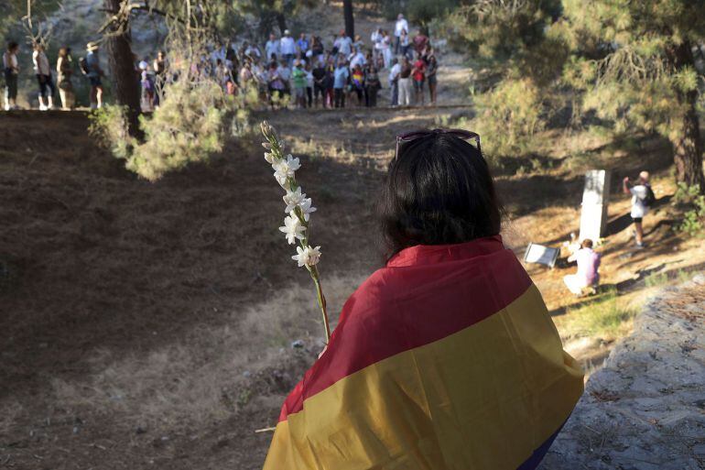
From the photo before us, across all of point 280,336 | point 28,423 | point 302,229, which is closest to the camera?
point 302,229

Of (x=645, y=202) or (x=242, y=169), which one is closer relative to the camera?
(x=645, y=202)

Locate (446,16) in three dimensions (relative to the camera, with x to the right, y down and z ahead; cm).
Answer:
(186, -431, 1291)

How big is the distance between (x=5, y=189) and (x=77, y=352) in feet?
11.7

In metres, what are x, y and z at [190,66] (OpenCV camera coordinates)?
(-2.71, -2.83, 10.95)

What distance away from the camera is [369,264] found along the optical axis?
38.9ft

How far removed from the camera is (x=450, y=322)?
5.98ft

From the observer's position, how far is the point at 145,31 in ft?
91.1

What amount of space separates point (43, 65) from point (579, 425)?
44.3 feet

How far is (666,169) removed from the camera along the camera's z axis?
46.5 feet

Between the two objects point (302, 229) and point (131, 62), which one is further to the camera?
point (131, 62)

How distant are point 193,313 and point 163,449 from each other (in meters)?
3.45

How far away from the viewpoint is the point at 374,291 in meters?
1.79

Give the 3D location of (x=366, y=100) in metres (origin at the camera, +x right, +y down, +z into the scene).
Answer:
(0.42, -4.00, 19.41)

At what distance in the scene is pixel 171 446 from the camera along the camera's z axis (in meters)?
6.32

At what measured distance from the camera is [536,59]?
12062 millimetres

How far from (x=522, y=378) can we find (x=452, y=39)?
11.9 meters

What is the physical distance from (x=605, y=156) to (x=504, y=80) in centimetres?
401

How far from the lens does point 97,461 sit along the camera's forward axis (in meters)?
5.98

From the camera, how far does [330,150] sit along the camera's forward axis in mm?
15805

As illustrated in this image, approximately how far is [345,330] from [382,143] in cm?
1506

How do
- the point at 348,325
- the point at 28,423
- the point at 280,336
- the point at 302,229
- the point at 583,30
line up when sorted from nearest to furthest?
the point at 348,325 < the point at 302,229 < the point at 28,423 < the point at 280,336 < the point at 583,30

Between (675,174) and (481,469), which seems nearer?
(481,469)
